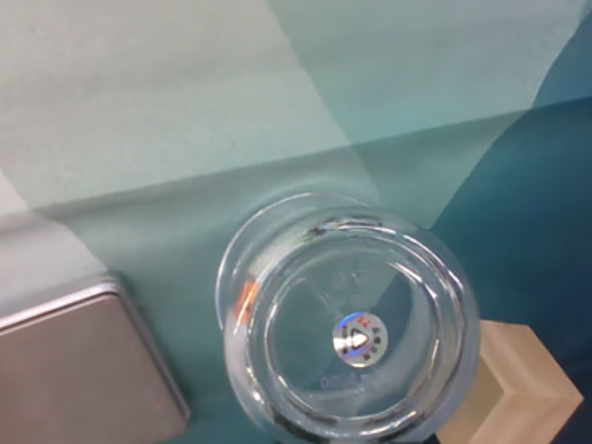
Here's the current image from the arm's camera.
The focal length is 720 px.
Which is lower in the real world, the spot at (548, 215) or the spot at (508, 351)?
the spot at (548, 215)

